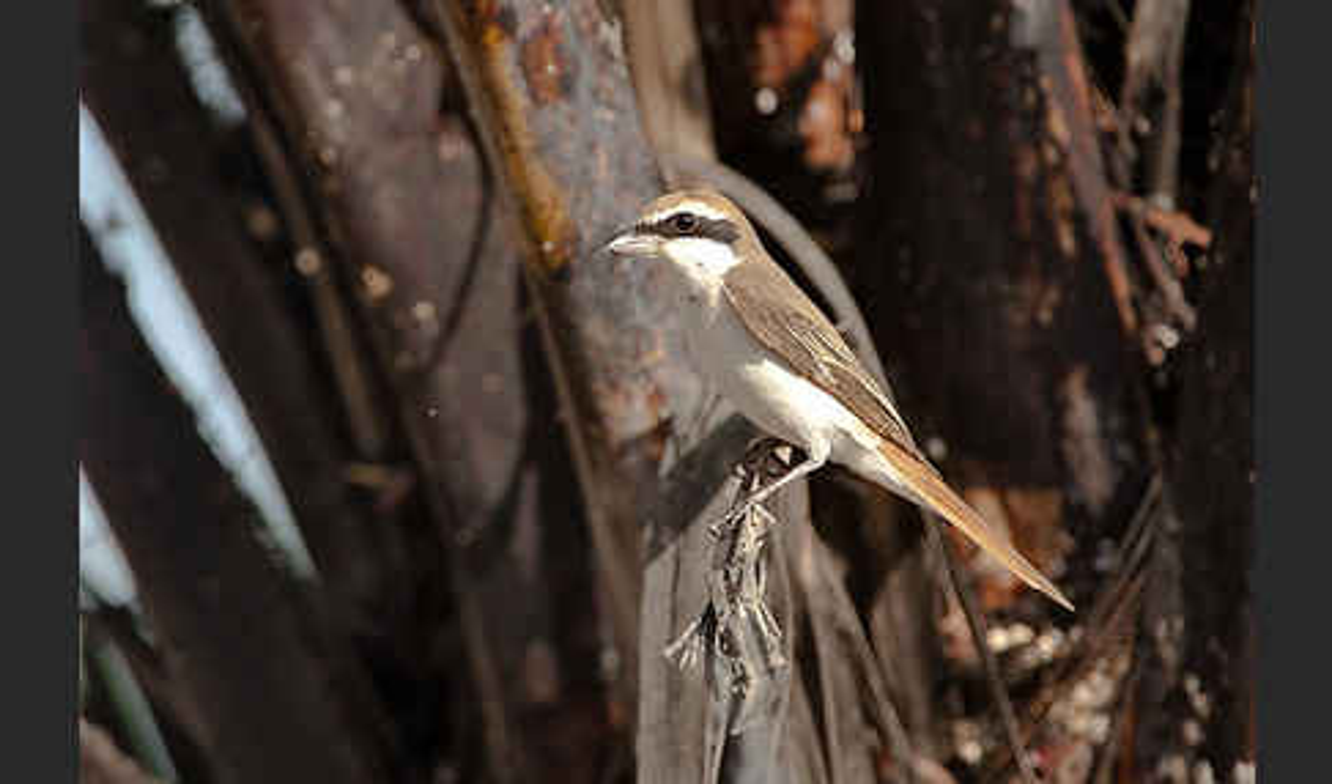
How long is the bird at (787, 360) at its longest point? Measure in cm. 16.3
